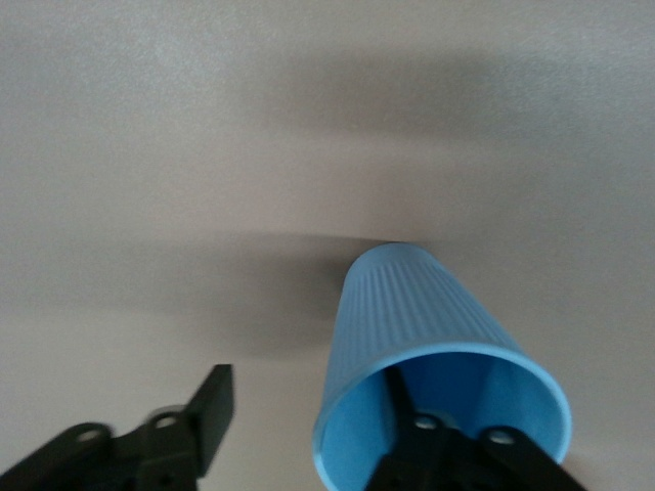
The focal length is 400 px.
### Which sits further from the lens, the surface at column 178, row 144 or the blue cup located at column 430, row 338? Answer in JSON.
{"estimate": "surface at column 178, row 144"}

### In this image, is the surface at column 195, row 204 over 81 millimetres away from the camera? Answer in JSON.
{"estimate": true}

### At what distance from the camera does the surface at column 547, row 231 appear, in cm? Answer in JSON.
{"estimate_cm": 21}

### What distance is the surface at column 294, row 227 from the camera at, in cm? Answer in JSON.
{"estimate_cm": 20}

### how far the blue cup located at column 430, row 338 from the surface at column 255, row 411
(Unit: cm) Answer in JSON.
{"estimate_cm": 18}

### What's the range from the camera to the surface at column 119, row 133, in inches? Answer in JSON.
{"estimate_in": 7}

